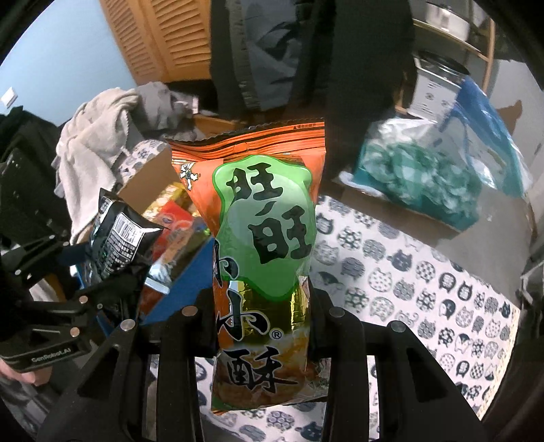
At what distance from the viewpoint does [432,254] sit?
27.0 centimetres

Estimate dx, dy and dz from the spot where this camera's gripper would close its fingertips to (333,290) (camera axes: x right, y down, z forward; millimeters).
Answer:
(106, 71, 167)

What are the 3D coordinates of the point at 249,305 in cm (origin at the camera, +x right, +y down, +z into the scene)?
(-0.5, 2.9, 6.8)

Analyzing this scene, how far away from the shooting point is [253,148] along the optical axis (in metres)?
0.091

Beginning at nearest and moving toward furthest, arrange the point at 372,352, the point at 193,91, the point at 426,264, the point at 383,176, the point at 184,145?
the point at 372,352
the point at 184,145
the point at 426,264
the point at 383,176
the point at 193,91

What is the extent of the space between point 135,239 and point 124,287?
44mm

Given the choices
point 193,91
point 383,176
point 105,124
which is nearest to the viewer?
point 383,176

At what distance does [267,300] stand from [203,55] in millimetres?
815

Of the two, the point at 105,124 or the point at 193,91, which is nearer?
the point at 105,124

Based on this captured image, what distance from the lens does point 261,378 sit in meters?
0.063

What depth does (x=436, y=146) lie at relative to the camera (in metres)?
0.378

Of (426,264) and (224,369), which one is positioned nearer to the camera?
(224,369)

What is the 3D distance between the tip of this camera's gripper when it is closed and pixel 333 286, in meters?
0.211

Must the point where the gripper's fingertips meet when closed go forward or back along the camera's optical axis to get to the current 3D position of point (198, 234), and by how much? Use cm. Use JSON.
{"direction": "forward", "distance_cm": 15.8}

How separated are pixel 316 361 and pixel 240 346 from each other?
1.22 inches

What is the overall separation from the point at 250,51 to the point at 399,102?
503mm

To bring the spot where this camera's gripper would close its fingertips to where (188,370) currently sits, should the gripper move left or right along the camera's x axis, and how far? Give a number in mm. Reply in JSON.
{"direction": "left", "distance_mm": 24}

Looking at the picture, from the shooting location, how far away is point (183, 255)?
25.4cm

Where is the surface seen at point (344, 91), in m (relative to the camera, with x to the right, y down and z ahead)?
(0.152, -0.241, 0.320)

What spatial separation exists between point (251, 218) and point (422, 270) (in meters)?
0.349

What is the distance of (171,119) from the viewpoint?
0.759 metres

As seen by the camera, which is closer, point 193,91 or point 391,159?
point 391,159

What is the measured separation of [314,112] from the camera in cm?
51.3

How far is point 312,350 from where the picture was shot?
66 millimetres

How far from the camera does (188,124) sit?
0.907 meters

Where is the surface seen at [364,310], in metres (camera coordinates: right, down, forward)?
(0.157, 0.140, 0.276)

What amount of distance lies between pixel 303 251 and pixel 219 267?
0.030m
